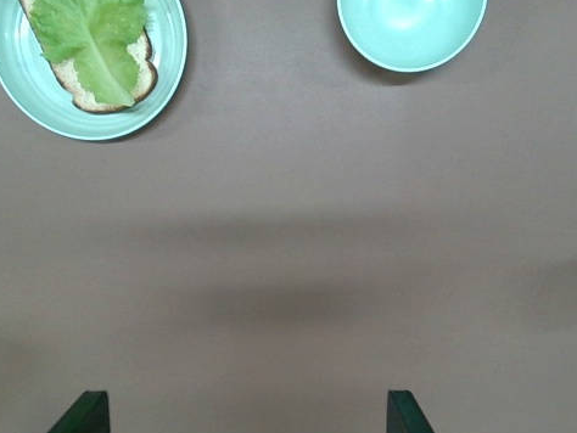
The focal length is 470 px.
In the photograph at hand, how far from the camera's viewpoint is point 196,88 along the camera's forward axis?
1.616ft

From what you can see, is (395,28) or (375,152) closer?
(395,28)

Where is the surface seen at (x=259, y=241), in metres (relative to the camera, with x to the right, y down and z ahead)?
(-0.032, 0.028, 0.521)

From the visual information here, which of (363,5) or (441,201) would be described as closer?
(363,5)

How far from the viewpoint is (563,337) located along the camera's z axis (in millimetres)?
543

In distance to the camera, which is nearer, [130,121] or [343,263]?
[130,121]

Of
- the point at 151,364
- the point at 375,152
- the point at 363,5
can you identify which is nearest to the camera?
the point at 363,5

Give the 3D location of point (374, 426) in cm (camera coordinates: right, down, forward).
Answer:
(10.3, 25.2, 56.3)

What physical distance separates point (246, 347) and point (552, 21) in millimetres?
475

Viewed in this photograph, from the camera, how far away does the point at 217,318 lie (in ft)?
1.765

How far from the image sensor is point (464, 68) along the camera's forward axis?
49.0 cm

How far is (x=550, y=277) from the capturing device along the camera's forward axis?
0.530 meters

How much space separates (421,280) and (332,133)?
7.55 inches

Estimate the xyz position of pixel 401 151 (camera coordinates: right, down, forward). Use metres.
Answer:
(0.119, -0.069, 0.505)

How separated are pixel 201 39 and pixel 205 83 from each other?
44 millimetres

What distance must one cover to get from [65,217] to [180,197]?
0.433 ft

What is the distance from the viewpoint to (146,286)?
531 millimetres

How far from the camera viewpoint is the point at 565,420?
562mm

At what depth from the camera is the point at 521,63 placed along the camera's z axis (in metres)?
0.489

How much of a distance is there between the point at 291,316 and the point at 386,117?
0.243 m

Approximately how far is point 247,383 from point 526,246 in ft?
1.158

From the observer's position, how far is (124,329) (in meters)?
0.540

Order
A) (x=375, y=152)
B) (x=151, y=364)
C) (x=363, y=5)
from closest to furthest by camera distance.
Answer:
(x=363, y=5)
(x=375, y=152)
(x=151, y=364)
